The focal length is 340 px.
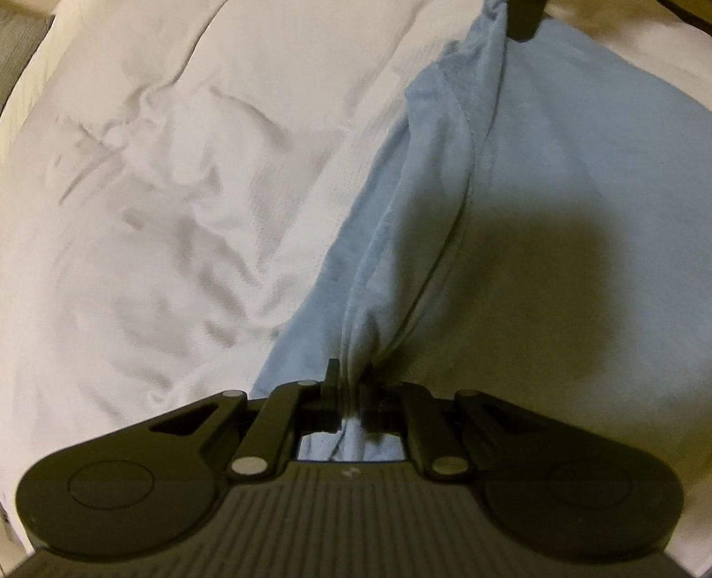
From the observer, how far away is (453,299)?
0.15 metres

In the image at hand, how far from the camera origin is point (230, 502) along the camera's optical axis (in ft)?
0.17

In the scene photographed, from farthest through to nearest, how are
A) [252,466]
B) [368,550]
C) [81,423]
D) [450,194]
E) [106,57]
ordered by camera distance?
1. [106,57]
2. [81,423]
3. [450,194]
4. [252,466]
5. [368,550]

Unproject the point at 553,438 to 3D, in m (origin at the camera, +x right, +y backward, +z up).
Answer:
(0.045, -0.064, -0.034)

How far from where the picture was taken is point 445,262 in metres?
0.15

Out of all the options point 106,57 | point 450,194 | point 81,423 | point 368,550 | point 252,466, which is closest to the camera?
point 368,550

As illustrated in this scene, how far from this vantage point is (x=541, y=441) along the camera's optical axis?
0.210 ft

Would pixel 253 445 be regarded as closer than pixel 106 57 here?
Yes

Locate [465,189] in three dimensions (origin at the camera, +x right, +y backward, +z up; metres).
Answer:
(0.053, -0.154, 0.048)

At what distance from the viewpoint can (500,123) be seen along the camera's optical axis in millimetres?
155

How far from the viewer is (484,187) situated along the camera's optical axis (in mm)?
155

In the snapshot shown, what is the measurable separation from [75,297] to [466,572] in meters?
0.34

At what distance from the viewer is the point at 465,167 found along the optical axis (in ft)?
0.50

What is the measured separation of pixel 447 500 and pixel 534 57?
0.714 ft

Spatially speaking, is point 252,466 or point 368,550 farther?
point 252,466

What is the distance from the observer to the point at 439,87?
157 mm

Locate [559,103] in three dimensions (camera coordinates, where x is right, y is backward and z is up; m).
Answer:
(0.111, -0.142, 0.101)

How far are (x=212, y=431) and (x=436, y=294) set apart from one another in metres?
0.11

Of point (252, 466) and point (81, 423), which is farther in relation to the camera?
point (81, 423)

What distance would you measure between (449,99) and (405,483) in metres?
0.17

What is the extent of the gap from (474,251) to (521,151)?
6.1cm

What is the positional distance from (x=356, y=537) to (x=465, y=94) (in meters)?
0.19

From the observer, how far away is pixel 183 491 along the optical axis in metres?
0.05
